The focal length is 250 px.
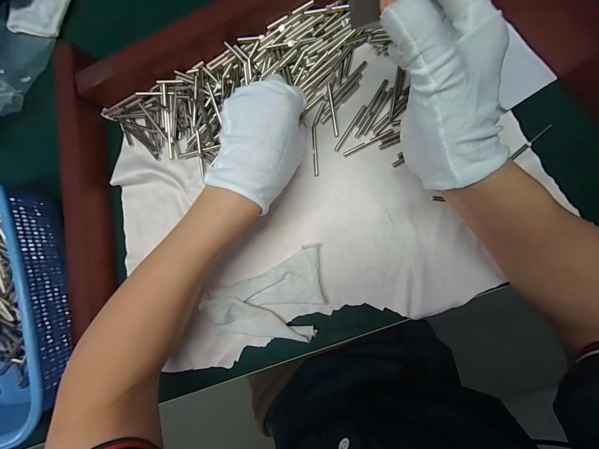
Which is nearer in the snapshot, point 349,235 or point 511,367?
point 349,235

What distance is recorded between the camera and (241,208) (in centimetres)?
19.8

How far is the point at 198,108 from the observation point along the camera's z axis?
0.286 meters

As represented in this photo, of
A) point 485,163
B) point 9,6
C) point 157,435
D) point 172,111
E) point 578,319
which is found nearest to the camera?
point 485,163

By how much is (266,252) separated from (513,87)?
0.282 metres

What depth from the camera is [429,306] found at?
245mm

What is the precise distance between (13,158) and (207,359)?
1.381 feet

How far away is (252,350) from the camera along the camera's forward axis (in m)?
0.279

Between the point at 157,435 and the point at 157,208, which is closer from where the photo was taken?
the point at 157,435

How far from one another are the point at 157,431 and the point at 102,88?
35.5 cm

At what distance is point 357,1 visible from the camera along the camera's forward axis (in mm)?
138

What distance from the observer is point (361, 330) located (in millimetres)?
256

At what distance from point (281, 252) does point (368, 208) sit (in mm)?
103

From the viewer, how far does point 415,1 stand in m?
0.122

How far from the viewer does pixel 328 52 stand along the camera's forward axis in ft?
0.873

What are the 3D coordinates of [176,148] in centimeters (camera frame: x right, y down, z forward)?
(-14.7, -9.1, 30.3)

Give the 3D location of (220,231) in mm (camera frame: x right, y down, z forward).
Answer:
(-61, 6, 195)

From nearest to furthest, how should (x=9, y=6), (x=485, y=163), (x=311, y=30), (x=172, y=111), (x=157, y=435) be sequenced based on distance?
(x=485, y=163)
(x=157, y=435)
(x=311, y=30)
(x=172, y=111)
(x=9, y=6)

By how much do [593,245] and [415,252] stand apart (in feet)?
0.381

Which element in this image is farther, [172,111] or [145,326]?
[172,111]

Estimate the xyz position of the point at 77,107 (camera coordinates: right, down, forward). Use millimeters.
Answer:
(-254, -135, 292)

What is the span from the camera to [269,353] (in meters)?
0.276

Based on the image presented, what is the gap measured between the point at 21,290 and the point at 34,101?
0.311m
